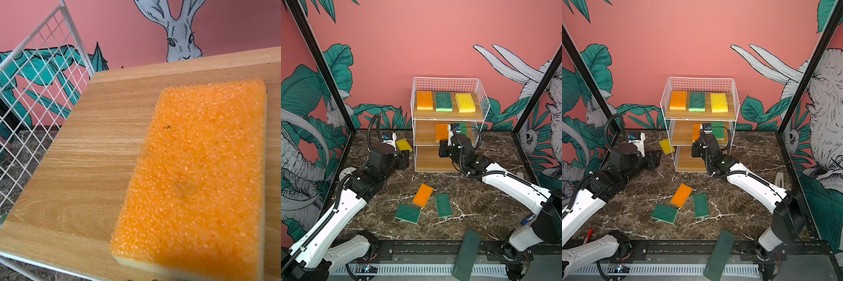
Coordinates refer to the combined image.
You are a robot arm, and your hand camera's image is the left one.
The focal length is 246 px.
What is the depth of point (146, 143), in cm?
15.2
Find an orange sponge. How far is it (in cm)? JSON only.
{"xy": [201, 179], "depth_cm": 12.5}
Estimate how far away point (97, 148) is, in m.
0.196
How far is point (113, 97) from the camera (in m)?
0.232
